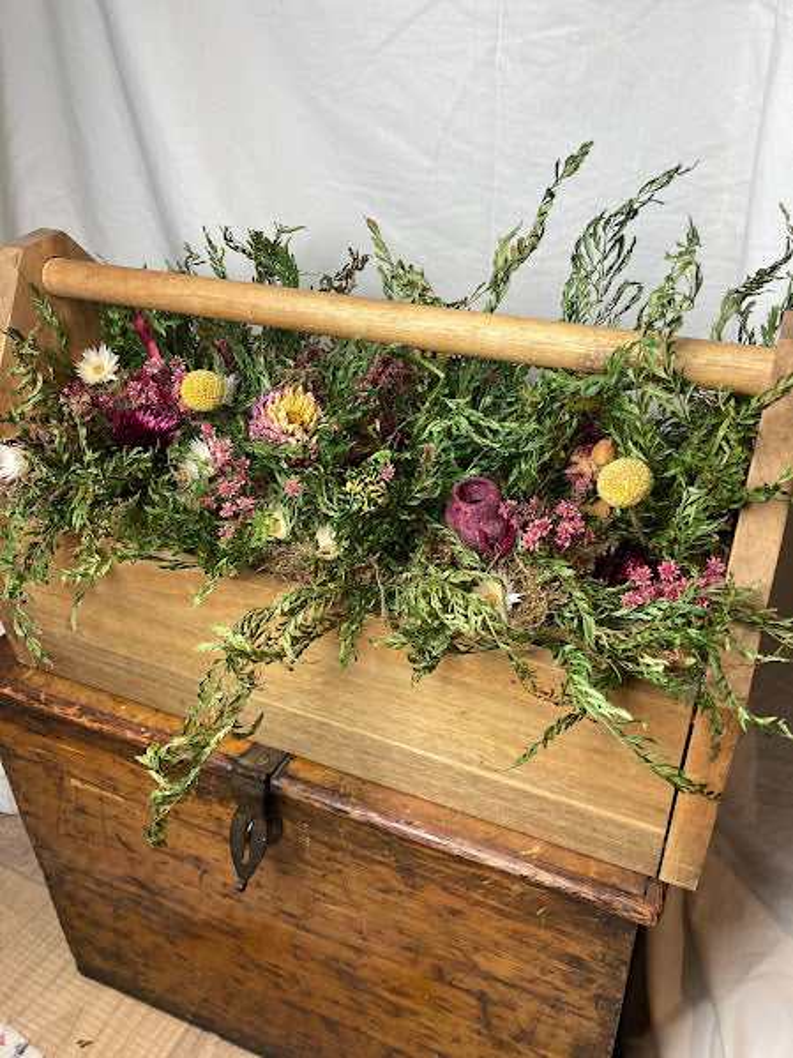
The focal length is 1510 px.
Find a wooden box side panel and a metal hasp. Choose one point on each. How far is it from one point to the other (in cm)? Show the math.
Wooden box side panel: pixel (384, 712), depth ≈ 110.7 cm
Metal hasp: pixel (253, 809), depth ≈ 118.8 cm
Gap across the image ≈ 13.4 cm
Depth gap = 118.8 − 110.7 = 8.1 cm
Distance = √(gap across the image² + depth gap²) = √(13.4² + 8.1²) = 15.7 cm
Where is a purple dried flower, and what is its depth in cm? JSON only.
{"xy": [481, 516], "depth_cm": 103.5}
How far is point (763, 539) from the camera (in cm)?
96.5
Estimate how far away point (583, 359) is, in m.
1.008
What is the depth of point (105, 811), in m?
1.324
